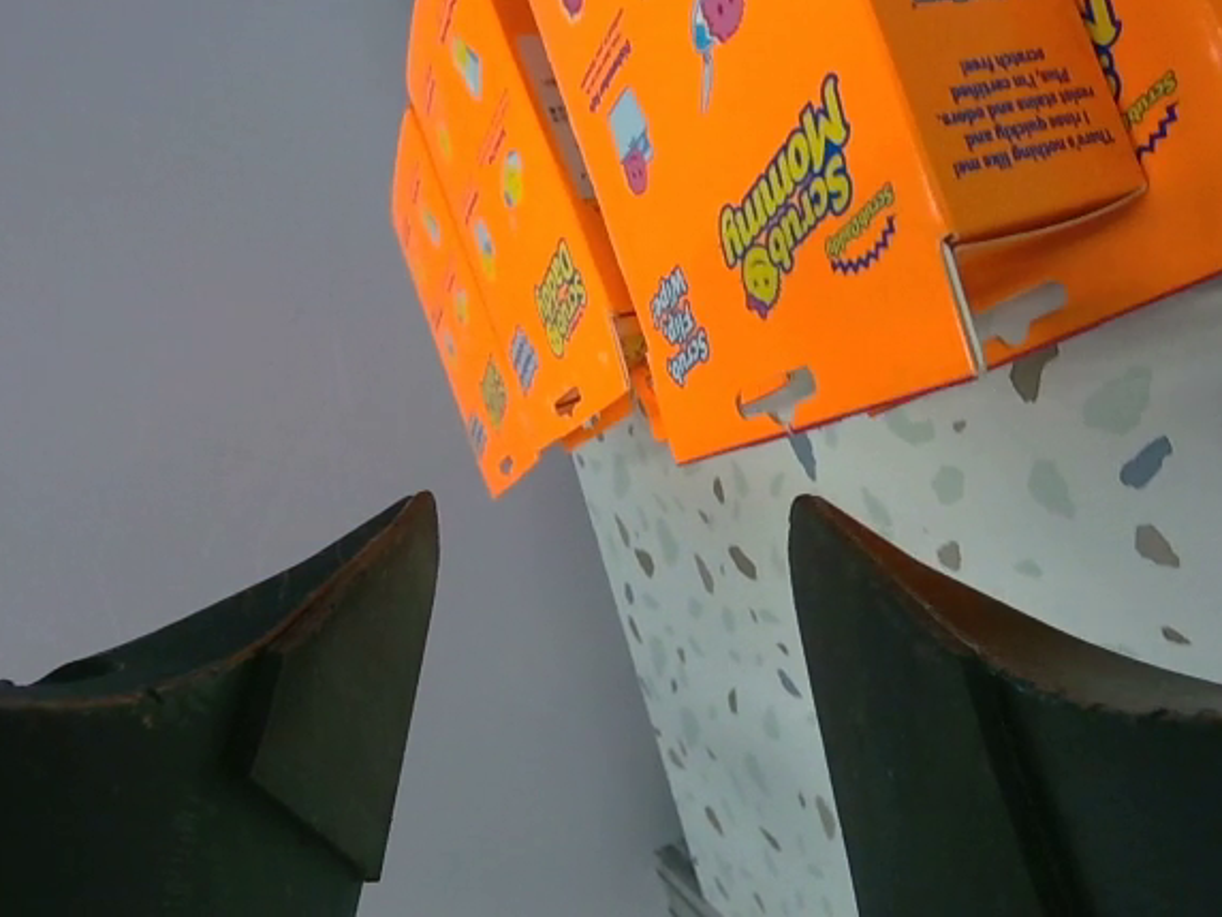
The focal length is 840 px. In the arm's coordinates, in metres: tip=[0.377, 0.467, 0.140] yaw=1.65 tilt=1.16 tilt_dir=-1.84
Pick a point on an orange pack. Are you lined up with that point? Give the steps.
Orange pack: pixel (832, 92)
Going straight down, the gripper lands at: (1091, 376)
Offset right in the image ≈ 0.001 m
Offset up in the image ≈ 0.069 m
Image right, in the arm's axes = (cos(yaw), sin(yaw)) = (cos(1.65), sin(1.65)) = (-0.079, 0.997)
Image up, in the arm's axes = (-sin(yaw), cos(yaw)) = (-0.997, -0.079)
Move = offset right * image right + offset up * image up = 0.001 * (-0.079, 0.997) + 0.069 * (-0.997, -0.079) = (-0.069, -0.004) m
Target = tip + move = (0.377, 0.467) + (-0.069, -0.004) = (0.308, 0.463) m
Length of the move = sqrt((-0.069)^2 + (-0.004)^2) = 0.069 m
Lined up (within 0.02 m)? 0.069 >= 0.02, so no
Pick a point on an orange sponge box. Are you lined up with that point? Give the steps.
Orange sponge box: pixel (481, 84)
Going straight down, the gripper lands at: (1091, 376)
Offset right in the image ≈ -0.147 m
Offset up in the image ≈ 0.046 m
Image right, in the arm's axes = (cos(yaw), sin(yaw)) = (cos(1.65), sin(1.65)) = (-0.079, 0.997)
Image up, in the arm's axes = (-sin(yaw), cos(yaw)) = (-0.997, -0.079)
Move = offset right * image right + offset up * image up = -0.147 * (-0.079, 0.997) + 0.046 * (-0.997, -0.079) = (-0.034, -0.150) m
Target = tip + move = (0.377, 0.467) + (-0.034, -0.150) = (0.343, 0.317) m
Length of the move = sqrt((-0.034)^2 + (-0.150)^2) = 0.154 m
Lined up (within 0.02 m)? 0.154 >= 0.02, so no
